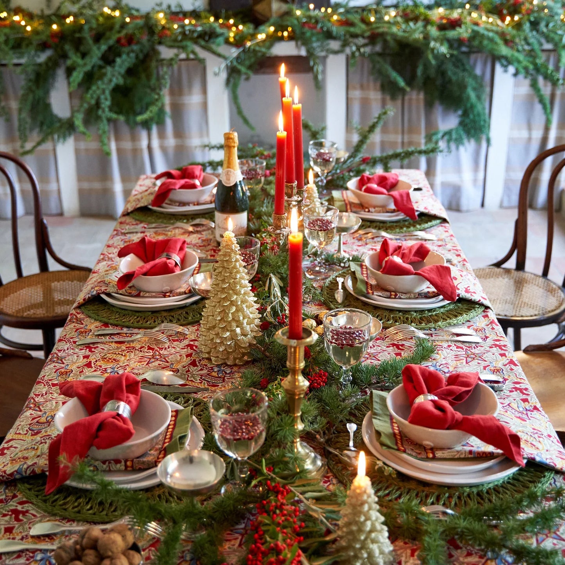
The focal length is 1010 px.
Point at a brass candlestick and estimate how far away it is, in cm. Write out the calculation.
Position in the image: (297, 397)
Opposite edges: (287, 327), (309, 476)
Span in pixels = sqrt((309 - 287)**2 + (476 - 327)**2) = 151 px
Actual span ~ 24.2 cm
Depth = focal length * actual span / span in pixels = 1010 * 24.2 / 151 = 161.9 cm
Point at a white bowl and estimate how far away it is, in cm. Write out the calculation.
Position in the image: (140, 420)
Opposite edges: (55, 426), (167, 425)
Span in pixels = sqrt((167 - 55)**2 + (426 - 425)**2) = 112 px
Actual span ~ 19.5 cm
Depth = focal length * actual span / span in pixels = 1010 * 19.5 / 112 = 175.8 cm
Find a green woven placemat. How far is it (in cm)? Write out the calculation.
Position in the image: (404, 316)
Opposite edges: (322, 295), (481, 312)
Span in pixels = sqrt((481 - 322)**2 + (312 - 295)**2) = 160 px
Actual span ~ 34.6 cm
Depth = focal length * actual span / span in pixels = 1010 * 34.6 / 160 = 218.4 cm
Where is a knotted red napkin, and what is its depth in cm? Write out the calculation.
Position in the image: (446, 410)
Opposite edges: (402, 373), (523, 461)
Span in pixels = sqrt((523 - 402)**2 + (461 - 373)**2) = 150 px
Actual span ~ 25.0 cm
Depth = focal length * actual span / span in pixels = 1010 * 25.0 / 150 = 168.3 cm
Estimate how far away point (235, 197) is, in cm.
248.3
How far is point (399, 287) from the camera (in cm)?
224.0
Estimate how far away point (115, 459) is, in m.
1.679
